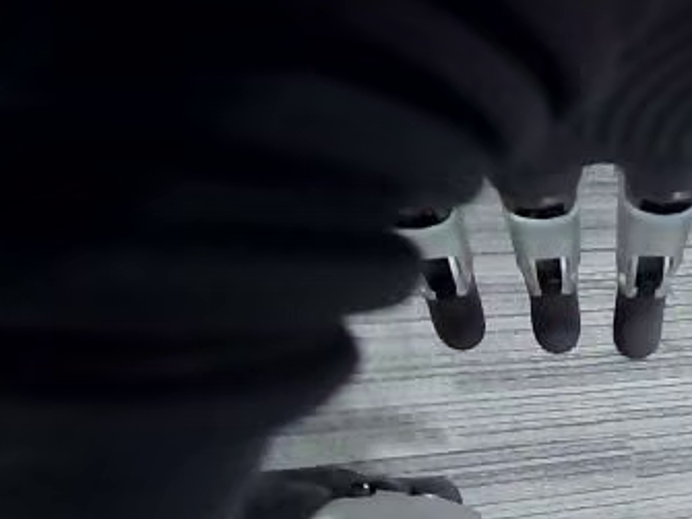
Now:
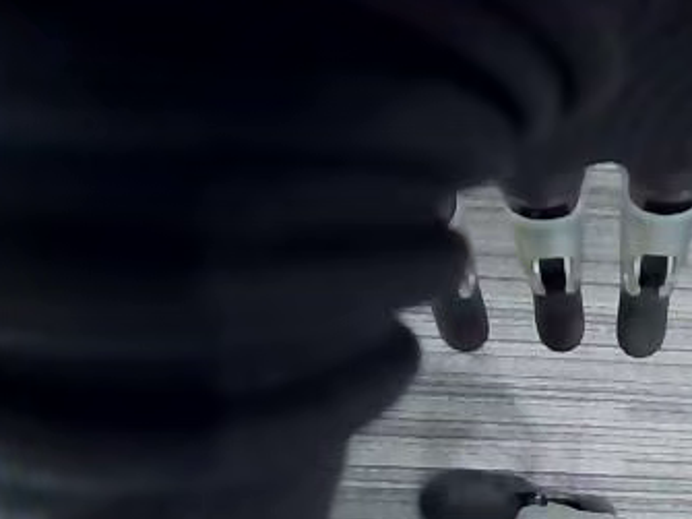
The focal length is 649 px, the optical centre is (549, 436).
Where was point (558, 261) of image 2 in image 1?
on the gripper
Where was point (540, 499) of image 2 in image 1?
[366, 489]
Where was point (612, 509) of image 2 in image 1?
[449, 488]
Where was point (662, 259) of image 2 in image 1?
on the gripper
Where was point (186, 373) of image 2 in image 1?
on the gripper
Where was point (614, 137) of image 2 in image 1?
on the gripper
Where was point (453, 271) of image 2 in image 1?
on the gripper
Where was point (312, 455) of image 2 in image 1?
on the gripper
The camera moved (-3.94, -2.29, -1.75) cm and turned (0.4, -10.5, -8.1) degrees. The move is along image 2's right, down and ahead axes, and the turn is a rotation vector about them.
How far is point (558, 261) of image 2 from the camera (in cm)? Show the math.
Same point in image 1: it moves with the camera, so can't triangulate
Estimated depth ≈ 18.8 cm
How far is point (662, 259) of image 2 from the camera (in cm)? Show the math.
Same point in image 1: it moves with the camera, so can't triangulate
Estimated depth ≈ 19.8 cm
